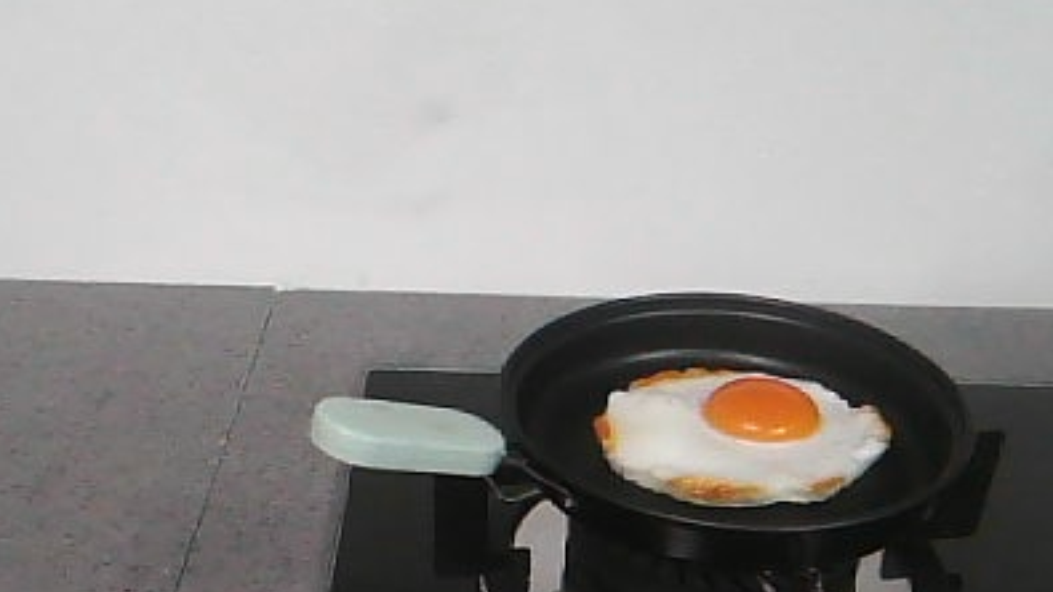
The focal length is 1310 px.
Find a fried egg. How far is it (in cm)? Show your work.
Position in the image: (742, 433)
Edges: (598, 437), (889, 437)
Span in pixels = 889 - 598 = 291 px
True span ≈ 10.4 cm
Distance = focal length * true span / span in pixels = 1310 * 10.4 / 291 = 46.8 cm
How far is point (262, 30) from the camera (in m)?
0.67
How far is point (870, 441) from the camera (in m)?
0.47
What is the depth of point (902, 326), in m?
0.71
